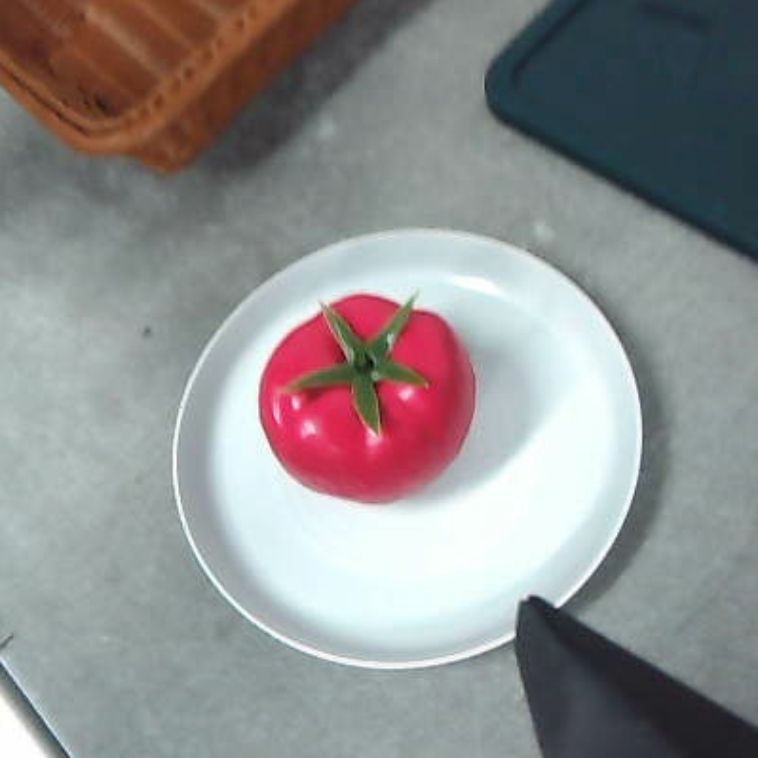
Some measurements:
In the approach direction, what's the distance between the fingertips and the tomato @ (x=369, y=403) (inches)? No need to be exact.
Around 7 inches to go.

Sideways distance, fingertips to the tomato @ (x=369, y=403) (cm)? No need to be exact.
Looks like 4 centimetres to the right.

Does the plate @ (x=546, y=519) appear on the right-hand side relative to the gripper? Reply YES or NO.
YES

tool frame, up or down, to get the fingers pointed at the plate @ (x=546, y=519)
You'd move down.

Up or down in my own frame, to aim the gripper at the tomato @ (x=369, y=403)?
It's down in the gripper's frame.

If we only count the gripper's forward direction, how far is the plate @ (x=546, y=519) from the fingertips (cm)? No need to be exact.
Close to 18 centimetres.

